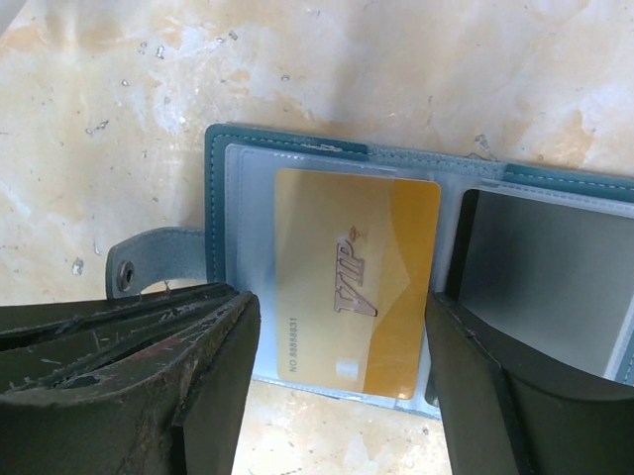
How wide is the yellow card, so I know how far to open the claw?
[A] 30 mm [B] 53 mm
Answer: [B]
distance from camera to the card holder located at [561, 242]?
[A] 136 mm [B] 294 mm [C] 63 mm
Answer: [A]
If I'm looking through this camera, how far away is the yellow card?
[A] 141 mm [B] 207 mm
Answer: [A]
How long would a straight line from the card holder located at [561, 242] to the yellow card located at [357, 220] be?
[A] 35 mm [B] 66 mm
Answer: [B]
